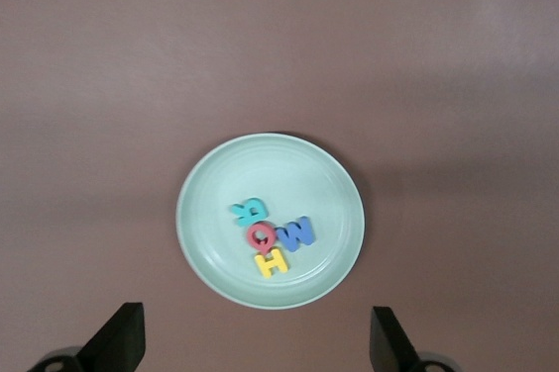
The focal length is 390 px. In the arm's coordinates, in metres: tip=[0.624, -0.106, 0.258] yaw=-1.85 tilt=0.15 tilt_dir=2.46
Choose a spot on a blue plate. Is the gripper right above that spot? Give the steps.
Blue plate: at (276, 168)
Spot straight below the gripper: (286, 184)
Error right in the picture ≈ -0.011 m
Error up in the picture ≈ 0.018 m
Picture right, in the arm's axes = (cos(yaw), sin(yaw)) = (cos(-1.85), sin(-1.85)) = (-0.276, -0.961)
Picture up, in the arm's axes = (-sin(yaw), cos(yaw)) = (0.961, -0.276)
Move = error right * picture right + error up * picture up = -0.011 * (-0.276, -0.961) + 0.018 * (0.961, -0.276) = (0.020, 0.006) m
New position = tip + move = (0.624, -0.106) + (0.020, 0.006) = (0.644, -0.100) m
Length of the move = sqrt(0.020^2 + 0.006^2) = 0.021 m
Lined up (within 0.02 m)? 0.021 >= 0.02, so no
